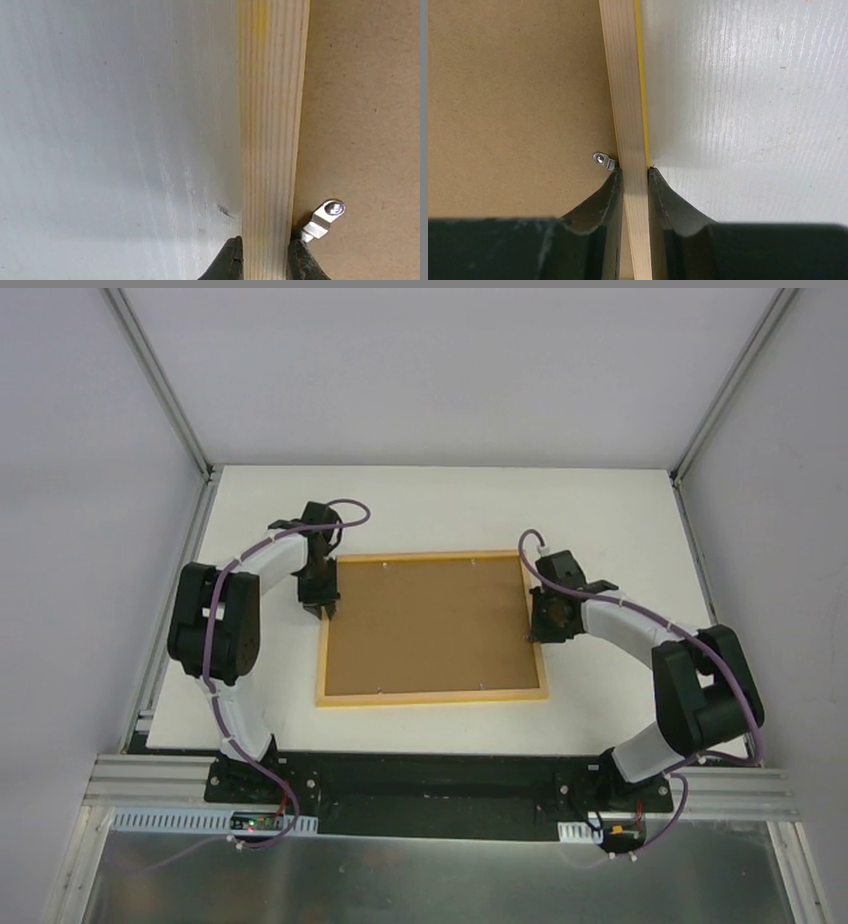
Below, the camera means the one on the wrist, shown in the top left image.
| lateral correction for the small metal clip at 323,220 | right |
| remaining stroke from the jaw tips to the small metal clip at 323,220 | 1.6 centimetres |
